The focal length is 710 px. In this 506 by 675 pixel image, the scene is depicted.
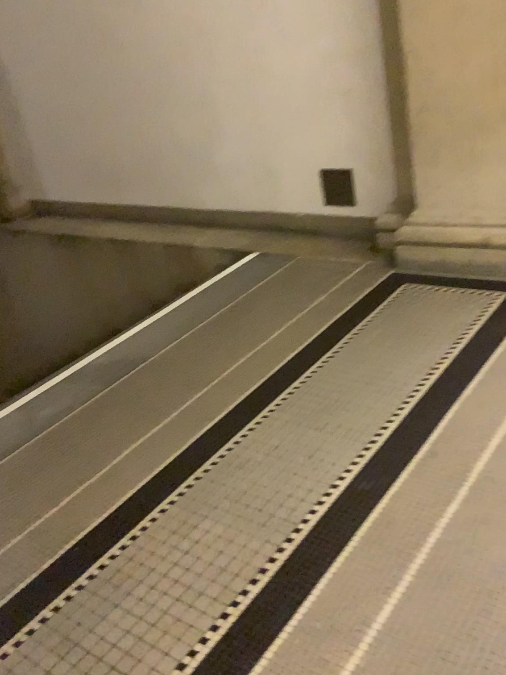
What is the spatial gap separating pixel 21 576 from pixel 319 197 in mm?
2653

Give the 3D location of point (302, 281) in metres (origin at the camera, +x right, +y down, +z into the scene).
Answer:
(0.25, -0.28, 3.51)

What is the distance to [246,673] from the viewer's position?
1578 mm

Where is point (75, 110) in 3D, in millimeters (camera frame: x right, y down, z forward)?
(-1237, -1578, 4931)

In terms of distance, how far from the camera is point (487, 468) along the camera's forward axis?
6.58 ft

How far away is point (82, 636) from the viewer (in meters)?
1.76

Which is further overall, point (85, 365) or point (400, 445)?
point (85, 365)

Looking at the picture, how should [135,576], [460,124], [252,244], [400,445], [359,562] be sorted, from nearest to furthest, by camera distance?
1. [359,562]
2. [135,576]
3. [400,445]
4. [460,124]
5. [252,244]

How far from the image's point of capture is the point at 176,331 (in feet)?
10.8

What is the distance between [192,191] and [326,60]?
53.9 inches

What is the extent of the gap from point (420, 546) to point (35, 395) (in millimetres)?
1789

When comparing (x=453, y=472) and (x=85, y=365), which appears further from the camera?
(x=85, y=365)

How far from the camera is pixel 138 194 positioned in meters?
4.92

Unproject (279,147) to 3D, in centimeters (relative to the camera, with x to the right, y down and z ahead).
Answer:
(15, -108, 401)

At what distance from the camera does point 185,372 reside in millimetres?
2904

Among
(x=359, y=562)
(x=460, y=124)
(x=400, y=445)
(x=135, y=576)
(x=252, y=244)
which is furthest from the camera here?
(x=252, y=244)

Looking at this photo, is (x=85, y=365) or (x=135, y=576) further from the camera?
(x=85, y=365)

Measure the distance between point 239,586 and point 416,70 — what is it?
2.28 metres

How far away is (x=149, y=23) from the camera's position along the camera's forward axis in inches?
164

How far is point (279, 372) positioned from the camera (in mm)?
2735

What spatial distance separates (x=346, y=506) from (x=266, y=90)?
2644 millimetres

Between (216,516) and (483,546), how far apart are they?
0.75 metres

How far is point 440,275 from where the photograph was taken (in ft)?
10.7
